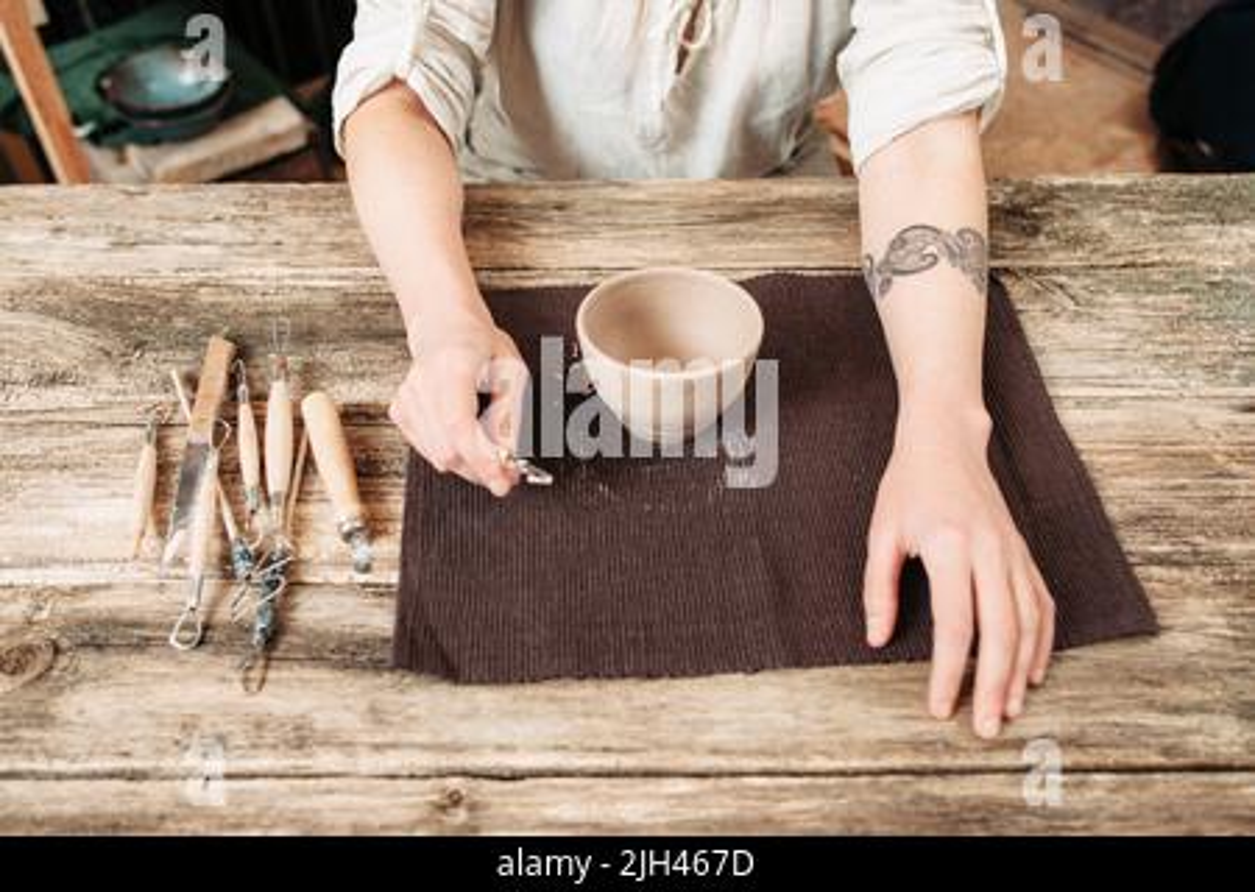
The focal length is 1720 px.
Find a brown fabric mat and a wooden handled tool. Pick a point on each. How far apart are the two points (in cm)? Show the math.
Brown fabric mat: at (734, 544), depth ≈ 95.7 cm
Wooden handled tool: at (199, 441), depth ≈ 100.5 cm
Gap in the image plane ≈ 31.5 cm
Depth gap = 100.5 - 95.7 = 4.8 cm
Total distance = √(gap in the image plane² + depth gap²) = √(31.5² + 4.8²) = 31.9 cm
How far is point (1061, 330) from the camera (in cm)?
110.4
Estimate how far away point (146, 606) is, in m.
0.937
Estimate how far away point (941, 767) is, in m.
0.872
